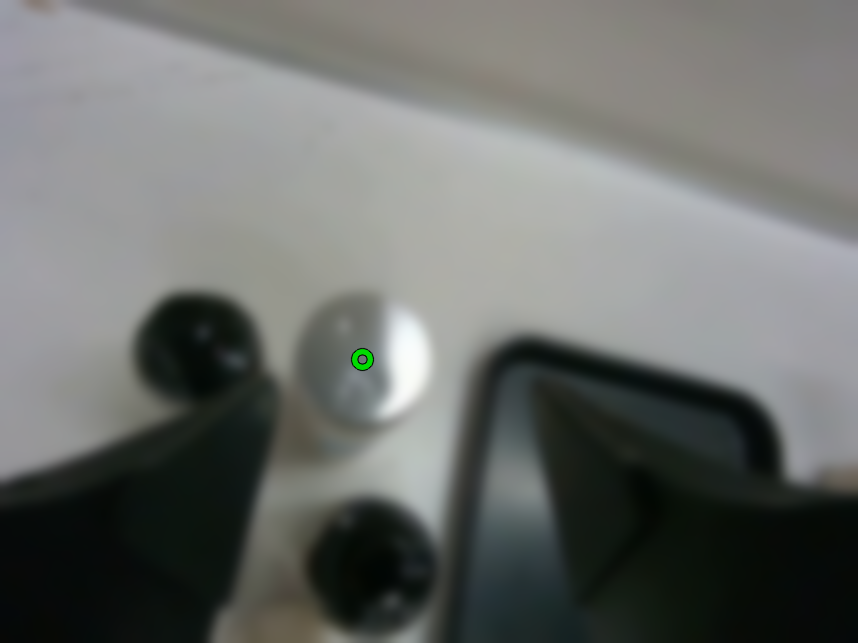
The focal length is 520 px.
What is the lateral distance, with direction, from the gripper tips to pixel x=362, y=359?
Left 19 mm

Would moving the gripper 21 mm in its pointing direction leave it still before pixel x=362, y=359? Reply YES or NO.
YES

